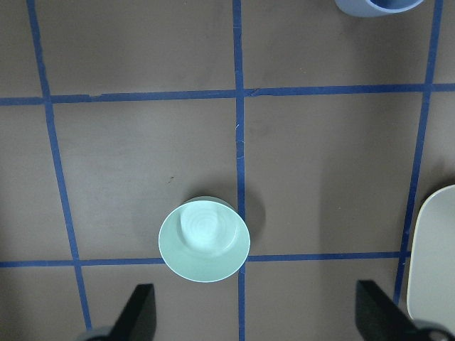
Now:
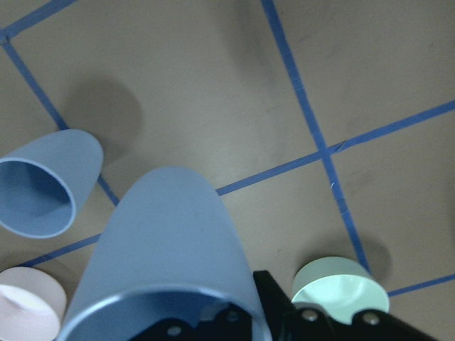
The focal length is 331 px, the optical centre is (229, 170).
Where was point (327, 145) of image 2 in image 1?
[244, 87]
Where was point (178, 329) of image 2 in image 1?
on the gripper
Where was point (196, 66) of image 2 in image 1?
out of view
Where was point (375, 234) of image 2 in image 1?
[259, 188]
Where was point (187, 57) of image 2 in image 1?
out of view
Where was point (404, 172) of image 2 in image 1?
[296, 137]
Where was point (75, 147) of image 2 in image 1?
out of view
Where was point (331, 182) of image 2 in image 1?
[237, 123]
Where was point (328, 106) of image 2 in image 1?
[255, 52]
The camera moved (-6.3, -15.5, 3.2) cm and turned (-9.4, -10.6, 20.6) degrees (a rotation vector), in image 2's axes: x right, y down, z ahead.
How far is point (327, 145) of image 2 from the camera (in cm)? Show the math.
In image 1: (244, 87)
Lens distortion: small
Without the rotation = (244, 87) rotated by (9.4, 10.6, -20.6) degrees = (265, 14)
Parallax in y = 14 - 145 = -131 px
Pixels from centre = 14 - 170 = -156 px
Depth = (focal length · move down - pixels from centre · move ahead) / parallax = (331 · (-15.5) - (-156) · 3.2) / (-131) = (-5130.5 - (-499.2)) / (-131) = -4631.3 / (-131) = 35.4 cm
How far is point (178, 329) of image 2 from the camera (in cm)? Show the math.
In image 1: it moves with the camera, so can't triangulate
Depth by eye ≈ 10.5 cm
